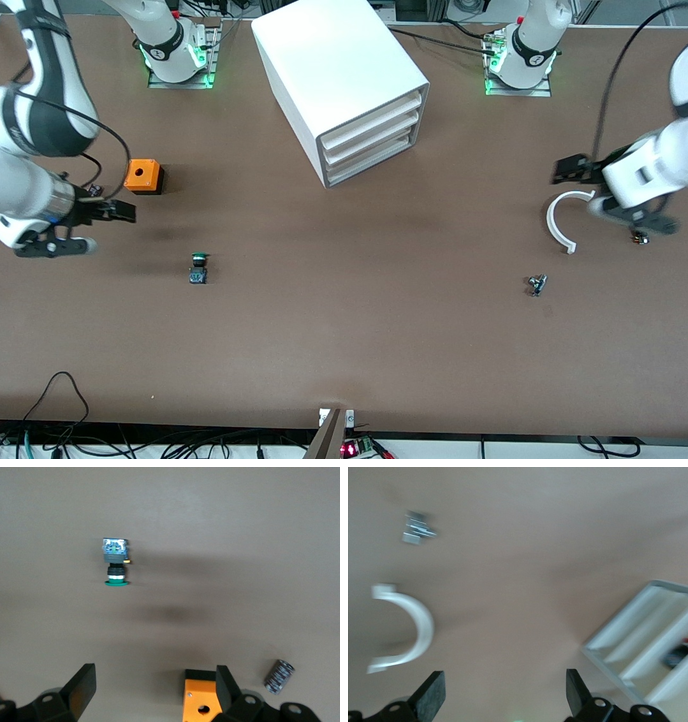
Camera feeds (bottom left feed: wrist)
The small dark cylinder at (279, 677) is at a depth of 392 mm.
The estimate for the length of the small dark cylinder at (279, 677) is 67 mm.
